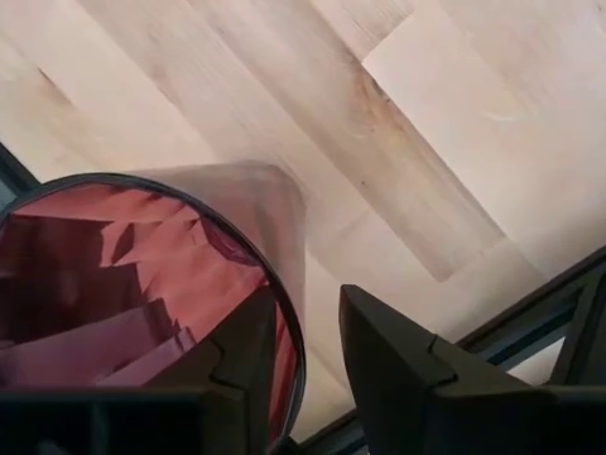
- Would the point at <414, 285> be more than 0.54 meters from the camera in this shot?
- No
